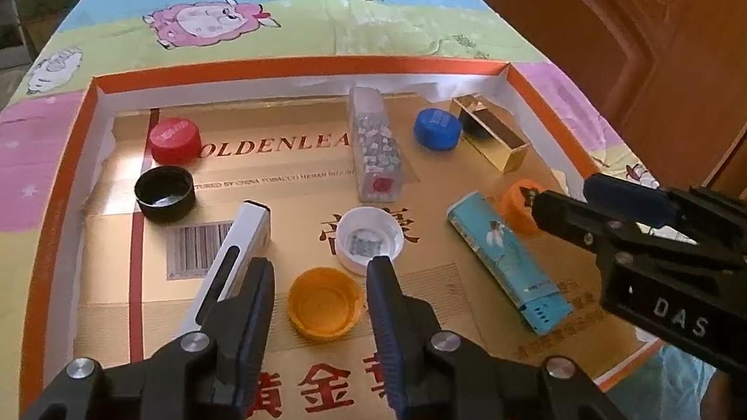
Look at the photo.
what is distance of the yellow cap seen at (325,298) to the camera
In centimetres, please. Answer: I'd estimate 15.3 centimetres.
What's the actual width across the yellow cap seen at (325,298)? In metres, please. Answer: About 0.030 metres across.
